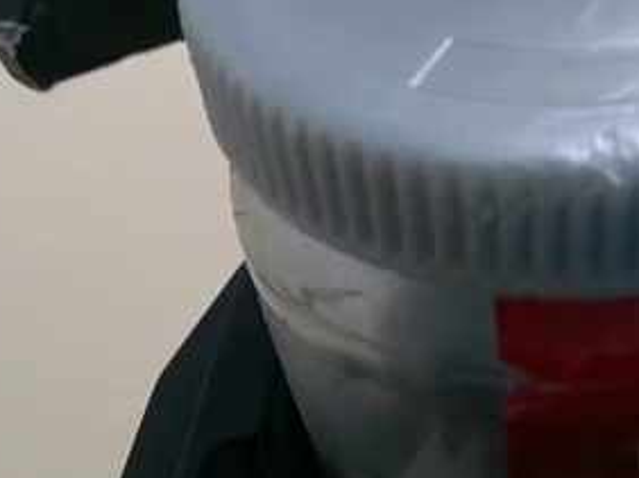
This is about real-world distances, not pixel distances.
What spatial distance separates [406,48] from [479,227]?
0.013 metres

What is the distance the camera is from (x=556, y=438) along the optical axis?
6.8cm

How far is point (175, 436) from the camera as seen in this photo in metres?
0.088

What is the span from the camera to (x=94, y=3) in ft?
0.291

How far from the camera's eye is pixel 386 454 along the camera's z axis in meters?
0.079

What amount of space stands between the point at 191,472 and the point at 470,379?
30mm

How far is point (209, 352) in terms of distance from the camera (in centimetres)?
9.7

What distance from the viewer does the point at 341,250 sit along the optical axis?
64mm

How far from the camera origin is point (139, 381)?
284mm

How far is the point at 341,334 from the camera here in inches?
2.78

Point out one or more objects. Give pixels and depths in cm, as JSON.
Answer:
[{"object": "bottle", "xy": [574, 386], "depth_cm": 6.4}, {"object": "ribbed grey cap", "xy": [574, 10], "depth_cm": 5.8}]

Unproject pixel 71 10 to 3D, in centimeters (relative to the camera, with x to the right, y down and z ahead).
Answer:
(-2.3, -2.2, 8.7)

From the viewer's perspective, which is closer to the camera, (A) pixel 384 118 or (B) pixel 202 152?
(A) pixel 384 118

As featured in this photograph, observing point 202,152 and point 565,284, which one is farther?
point 202,152

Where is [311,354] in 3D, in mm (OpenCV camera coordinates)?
(0, 10, 77)

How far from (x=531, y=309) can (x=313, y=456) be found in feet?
0.134
